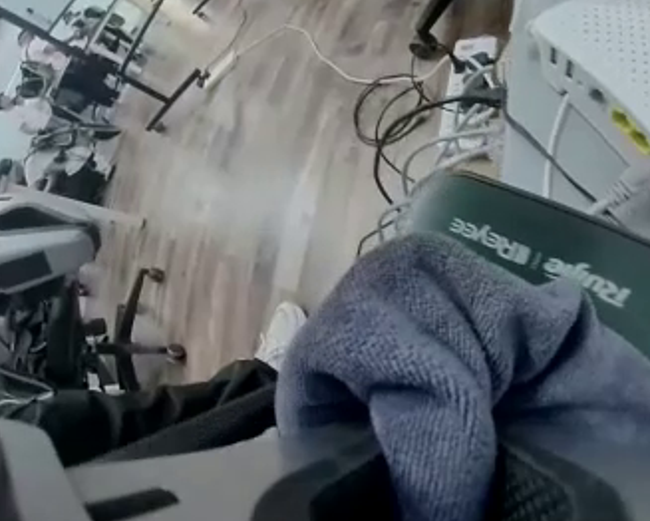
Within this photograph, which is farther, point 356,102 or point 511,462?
point 356,102

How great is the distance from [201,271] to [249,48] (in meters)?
1.03

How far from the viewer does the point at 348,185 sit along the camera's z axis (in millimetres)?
743

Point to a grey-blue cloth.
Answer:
[446,348]

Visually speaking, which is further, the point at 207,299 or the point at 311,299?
the point at 207,299

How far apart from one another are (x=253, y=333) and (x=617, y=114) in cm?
93.3

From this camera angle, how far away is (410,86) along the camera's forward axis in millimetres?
679

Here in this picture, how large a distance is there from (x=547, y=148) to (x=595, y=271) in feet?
0.29

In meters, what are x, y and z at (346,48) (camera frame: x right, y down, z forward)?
(0.023, -0.672, 0.875)

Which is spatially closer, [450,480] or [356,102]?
[450,480]

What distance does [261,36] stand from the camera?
1306 mm

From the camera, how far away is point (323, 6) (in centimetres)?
105.2

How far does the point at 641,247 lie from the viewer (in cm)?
6.3

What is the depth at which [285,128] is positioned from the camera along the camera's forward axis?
0.97m

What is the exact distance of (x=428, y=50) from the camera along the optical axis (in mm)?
628

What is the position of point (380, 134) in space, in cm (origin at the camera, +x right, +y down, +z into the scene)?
(12.1, -31.1, 70.7)

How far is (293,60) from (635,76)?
1212 millimetres

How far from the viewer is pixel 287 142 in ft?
3.11
